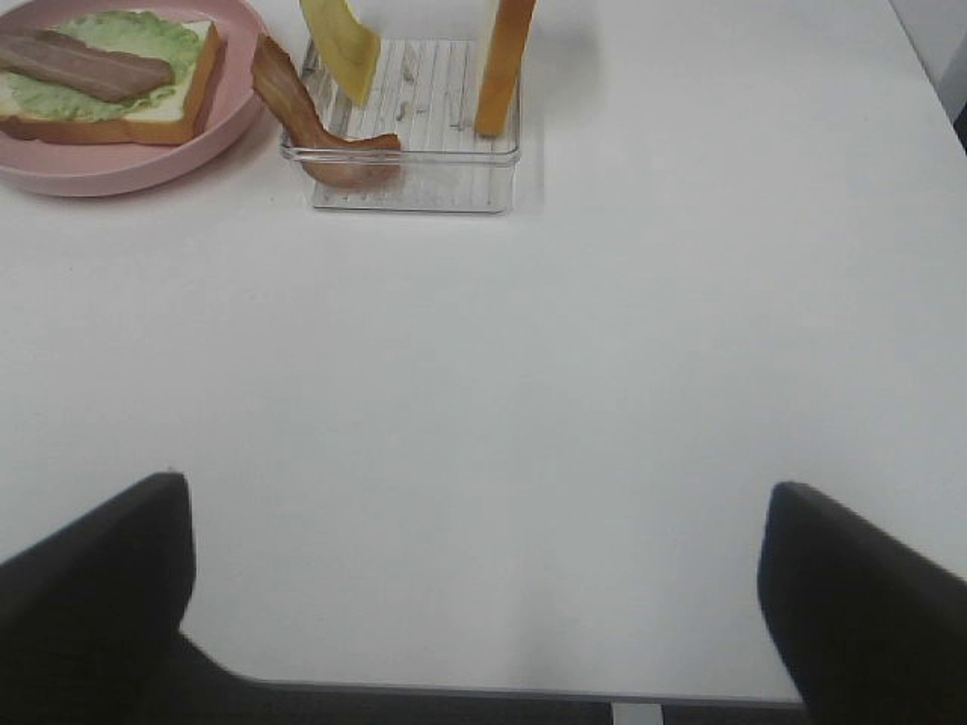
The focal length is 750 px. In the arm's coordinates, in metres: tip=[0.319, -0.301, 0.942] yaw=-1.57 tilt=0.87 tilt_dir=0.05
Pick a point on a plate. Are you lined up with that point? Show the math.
Plate: pixel (58, 169)
Spot straight below the gripper: (501, 667)
Error right in the image ~ -0.264 m
Error up in the image ~ 0.284 m
Image right, in the arm's axes = (cos(yaw), sin(yaw)) = (cos(-1.57), sin(-1.57)) = (0.001, -1.000)
Image up, in the arm's axes = (-sin(yaw), cos(yaw)) = (1.000, 0.001)
Move = error right * image right + error up * image up = -0.264 * (0.001, -1.000) + 0.284 * (1.000, 0.001) = (0.284, 0.264) m
Goal = tip + move = (0.319, -0.301) + (0.284, 0.264) = (0.603, -0.037) m
Distance to move = sqrt(0.284**2 + 0.264**2) = 0.388 m
Lined up (within 0.02 m)? 0.388 >= 0.02, so no
